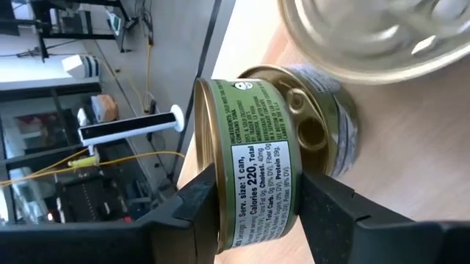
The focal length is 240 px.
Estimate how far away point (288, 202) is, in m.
0.089
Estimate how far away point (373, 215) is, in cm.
6.1
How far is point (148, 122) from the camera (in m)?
2.352
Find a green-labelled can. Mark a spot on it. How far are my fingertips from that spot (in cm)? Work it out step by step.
Where the fingertips would meet: at (262, 172), depth ~ 10.9 cm
Green-labelled can: at (244, 125), depth ~ 8.8 cm
Forward = object depth - fingertip depth = 8.8 - 10.9 = -2.1 cm
Right of the fingertips ~ -0.9 cm
Down from the fingertips ~ -2.1 cm
Distance = sqrt(forward**2 + right**2 + down**2) = sqrt((-2.1)**2 + (-0.9)**2 + (-2.1)**2) = 3.1 cm
